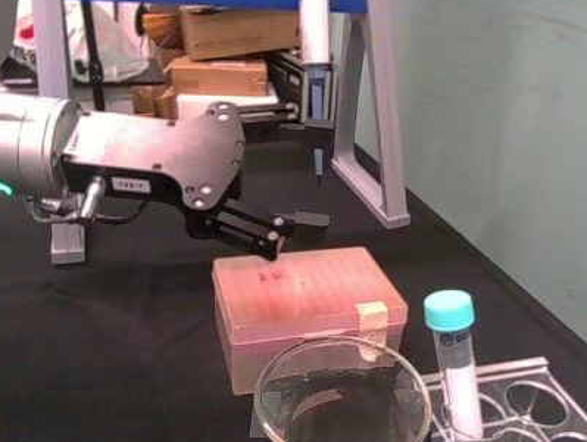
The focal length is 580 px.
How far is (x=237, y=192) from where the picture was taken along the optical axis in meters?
0.321

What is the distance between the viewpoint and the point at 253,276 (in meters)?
0.396

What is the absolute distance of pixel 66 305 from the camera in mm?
442

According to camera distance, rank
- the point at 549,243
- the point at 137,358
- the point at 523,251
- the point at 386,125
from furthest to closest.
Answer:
the point at 523,251 → the point at 549,243 → the point at 386,125 → the point at 137,358

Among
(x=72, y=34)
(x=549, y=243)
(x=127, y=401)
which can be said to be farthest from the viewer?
(x=72, y=34)

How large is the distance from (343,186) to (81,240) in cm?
29.9

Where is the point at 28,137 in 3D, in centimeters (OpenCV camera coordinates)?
(-13.9, -4.4, 30.8)

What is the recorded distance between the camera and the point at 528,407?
0.317m

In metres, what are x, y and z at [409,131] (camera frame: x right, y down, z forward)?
(0.282, -0.216, 1.394)

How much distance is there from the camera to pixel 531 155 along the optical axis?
99.2cm

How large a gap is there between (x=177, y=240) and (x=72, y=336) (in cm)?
14.9

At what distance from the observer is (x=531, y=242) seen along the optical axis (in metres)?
1.018

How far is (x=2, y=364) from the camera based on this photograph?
1.258ft

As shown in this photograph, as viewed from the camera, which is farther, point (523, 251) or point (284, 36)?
point (284, 36)

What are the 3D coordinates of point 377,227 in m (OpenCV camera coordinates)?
(0.085, 0.007, 0.585)

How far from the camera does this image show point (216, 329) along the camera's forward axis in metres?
0.428

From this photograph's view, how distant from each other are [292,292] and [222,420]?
0.090 m

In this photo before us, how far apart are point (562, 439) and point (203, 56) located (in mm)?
1705

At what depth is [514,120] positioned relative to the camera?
102.9cm

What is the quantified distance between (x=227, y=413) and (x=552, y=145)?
78.9 cm

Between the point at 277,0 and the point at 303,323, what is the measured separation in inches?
11.55

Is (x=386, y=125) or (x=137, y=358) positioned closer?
(x=137, y=358)
